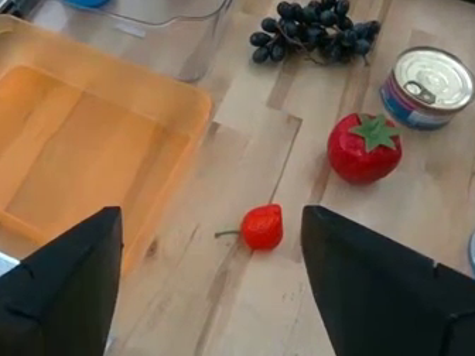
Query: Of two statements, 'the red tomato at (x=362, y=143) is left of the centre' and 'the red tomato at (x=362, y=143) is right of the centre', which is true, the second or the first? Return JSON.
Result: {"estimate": "the second"}
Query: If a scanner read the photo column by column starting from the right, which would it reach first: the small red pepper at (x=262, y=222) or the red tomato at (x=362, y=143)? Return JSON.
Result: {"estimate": "the red tomato"}
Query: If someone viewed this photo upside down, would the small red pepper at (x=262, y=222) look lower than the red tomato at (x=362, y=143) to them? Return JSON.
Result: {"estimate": "no"}
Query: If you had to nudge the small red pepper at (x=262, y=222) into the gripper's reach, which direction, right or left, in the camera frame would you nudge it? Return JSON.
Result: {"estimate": "left"}
